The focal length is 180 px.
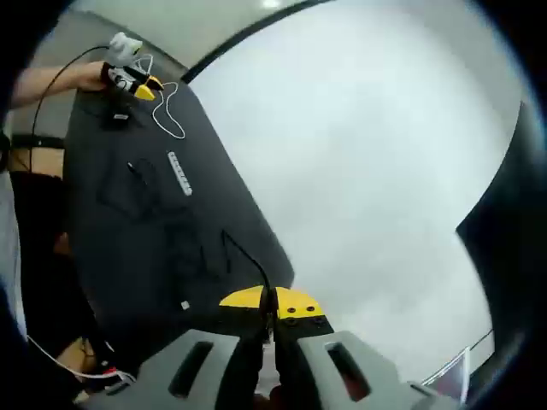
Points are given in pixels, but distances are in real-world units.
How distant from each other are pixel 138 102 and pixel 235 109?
0.538 meters

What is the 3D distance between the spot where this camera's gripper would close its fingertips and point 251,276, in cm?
35.3

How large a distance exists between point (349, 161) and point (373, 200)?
0.193 m

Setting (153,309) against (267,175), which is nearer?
(153,309)

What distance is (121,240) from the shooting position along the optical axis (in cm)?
18.8

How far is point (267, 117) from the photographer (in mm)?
771

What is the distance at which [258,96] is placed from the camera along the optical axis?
77.7cm

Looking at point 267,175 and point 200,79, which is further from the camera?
point 200,79

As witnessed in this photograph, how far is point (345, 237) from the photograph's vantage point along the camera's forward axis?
700 mm

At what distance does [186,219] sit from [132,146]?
0.205m

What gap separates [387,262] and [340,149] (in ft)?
1.757

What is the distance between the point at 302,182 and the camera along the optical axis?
2.437 ft

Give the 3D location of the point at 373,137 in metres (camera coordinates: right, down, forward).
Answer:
(0.433, -0.291, 0.648)

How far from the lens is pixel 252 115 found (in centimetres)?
79.1

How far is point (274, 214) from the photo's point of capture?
2.568 feet

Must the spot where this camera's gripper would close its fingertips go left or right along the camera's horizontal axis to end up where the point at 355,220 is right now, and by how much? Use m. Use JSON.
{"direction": "right", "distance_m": 0.335}

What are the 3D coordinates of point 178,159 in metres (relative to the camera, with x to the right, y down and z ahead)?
(-0.250, -0.122, 0.427)

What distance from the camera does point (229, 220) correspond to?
51.1 cm

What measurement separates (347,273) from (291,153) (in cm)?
57.9

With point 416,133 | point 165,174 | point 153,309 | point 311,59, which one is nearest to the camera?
point 153,309

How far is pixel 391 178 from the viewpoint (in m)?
0.635

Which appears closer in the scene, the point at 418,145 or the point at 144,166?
the point at 144,166

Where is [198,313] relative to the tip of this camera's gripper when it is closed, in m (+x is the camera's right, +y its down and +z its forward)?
(-0.132, 0.124, 0.114)

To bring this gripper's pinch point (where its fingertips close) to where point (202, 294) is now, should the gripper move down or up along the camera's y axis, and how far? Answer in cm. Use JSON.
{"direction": "down", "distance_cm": 10.3}

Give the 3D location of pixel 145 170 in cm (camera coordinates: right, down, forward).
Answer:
(-25.6, -7.0, 29.8)

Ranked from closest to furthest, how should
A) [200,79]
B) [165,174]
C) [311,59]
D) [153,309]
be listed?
[153,309] < [165,174] < [311,59] < [200,79]

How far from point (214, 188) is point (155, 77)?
1.991 ft
